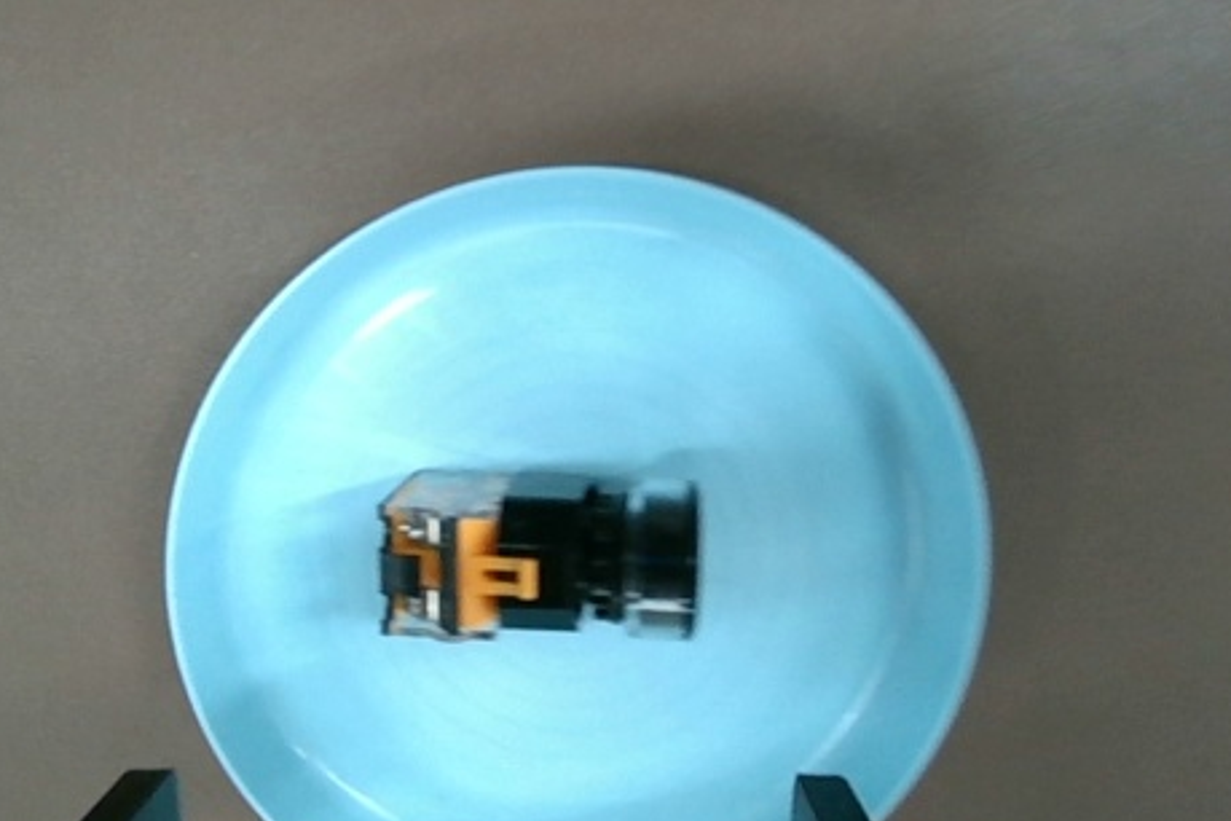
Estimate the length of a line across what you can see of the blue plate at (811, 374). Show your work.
Real size ≈ 18.5 cm
Opposite edges: (258, 810), (896, 306)
Apparent size = √((896 − 258)² + (810 − 306)²) = 813 px
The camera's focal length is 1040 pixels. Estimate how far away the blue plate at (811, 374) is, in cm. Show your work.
Depth = focal length × real size / apparent size = 1040 × 18.5 / 813 = 23.7 cm
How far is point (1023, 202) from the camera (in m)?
0.24
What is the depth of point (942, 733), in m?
0.24
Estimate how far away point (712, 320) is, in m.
0.23
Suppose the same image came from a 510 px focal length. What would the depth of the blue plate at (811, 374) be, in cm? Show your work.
Depth = focal length × real size / apparent size = 510 × 18.5 / 813 = 11.6 cm
